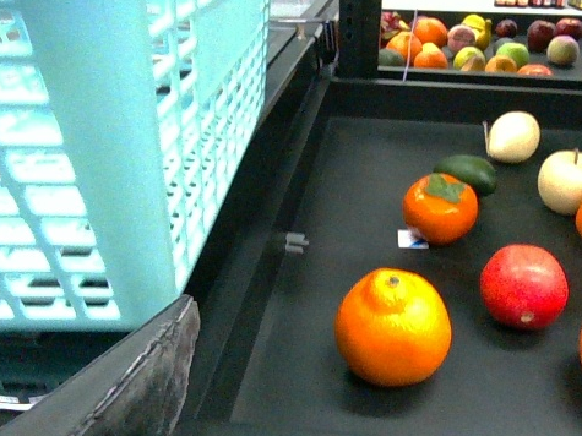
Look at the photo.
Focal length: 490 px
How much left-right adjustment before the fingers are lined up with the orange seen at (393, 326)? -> Just about 2.8 cm to the right.
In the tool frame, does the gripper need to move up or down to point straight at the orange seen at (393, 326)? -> You'd move down.
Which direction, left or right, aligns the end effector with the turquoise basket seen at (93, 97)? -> The turquoise basket seen at (93, 97)? left.
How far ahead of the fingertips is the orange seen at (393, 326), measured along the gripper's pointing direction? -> 21.9 cm in the pointing direction.
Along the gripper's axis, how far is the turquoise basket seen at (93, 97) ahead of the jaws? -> Looks like 9.3 cm.
